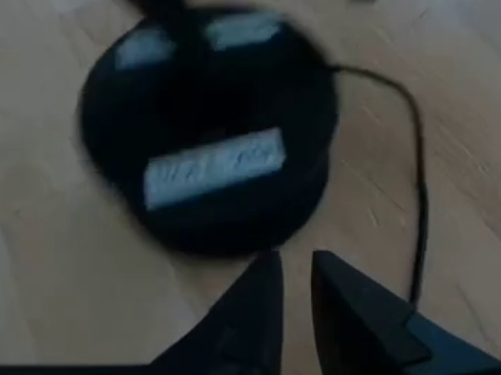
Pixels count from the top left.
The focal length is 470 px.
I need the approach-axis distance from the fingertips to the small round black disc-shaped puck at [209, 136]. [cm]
2.0
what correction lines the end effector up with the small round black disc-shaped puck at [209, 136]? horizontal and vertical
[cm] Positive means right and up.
[-2.2, +2.7]
